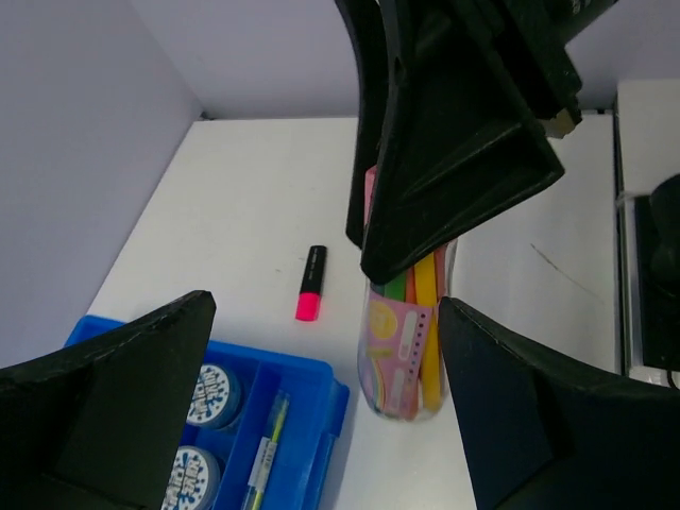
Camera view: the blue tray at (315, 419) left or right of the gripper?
left
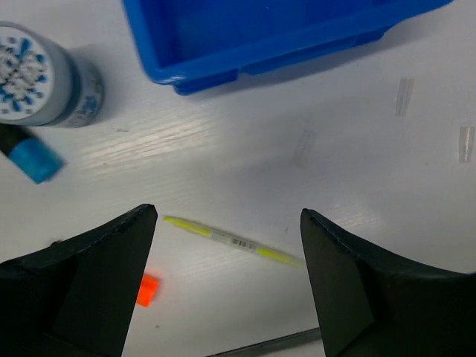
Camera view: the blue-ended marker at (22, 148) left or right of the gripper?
left
